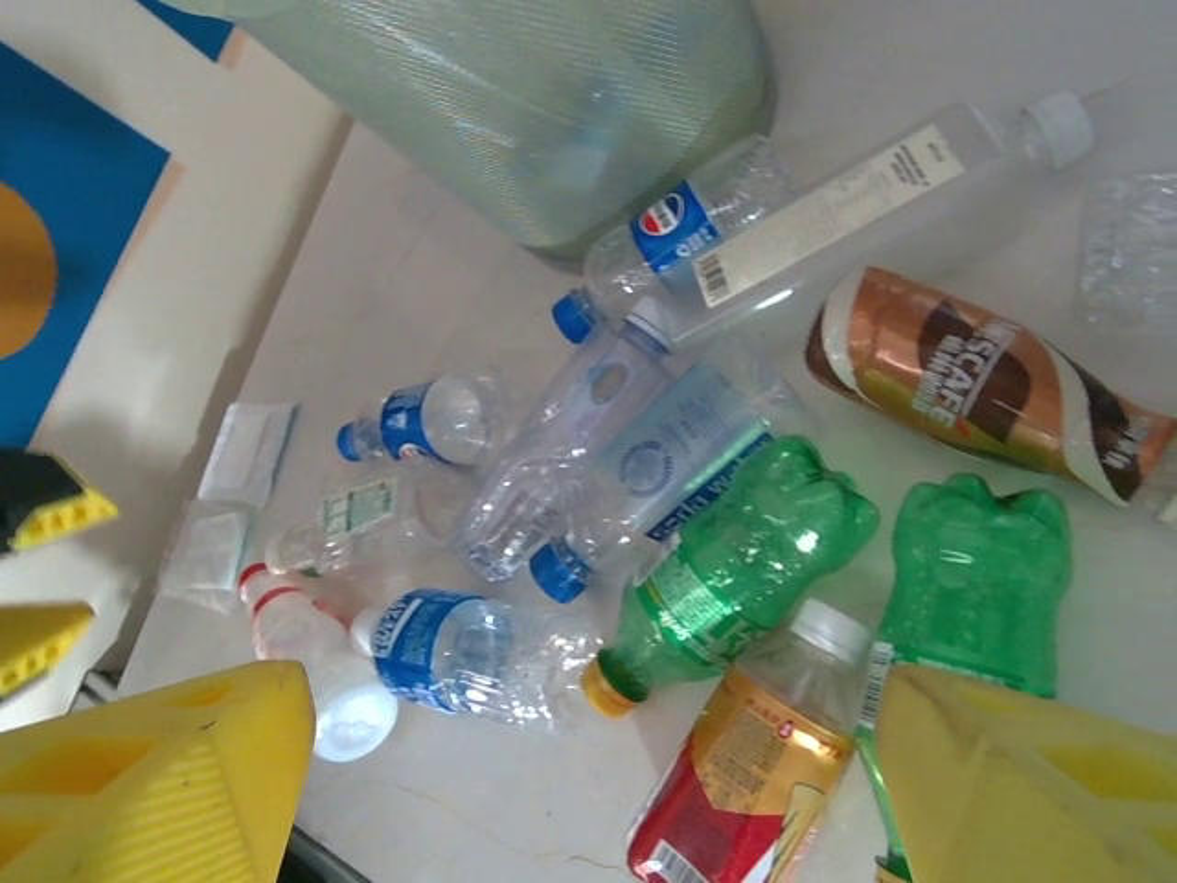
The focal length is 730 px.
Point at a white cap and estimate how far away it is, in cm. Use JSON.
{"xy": [1060, 114], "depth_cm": 31.2}
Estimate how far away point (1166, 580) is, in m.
0.267
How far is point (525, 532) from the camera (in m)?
0.397
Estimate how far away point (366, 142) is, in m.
0.761
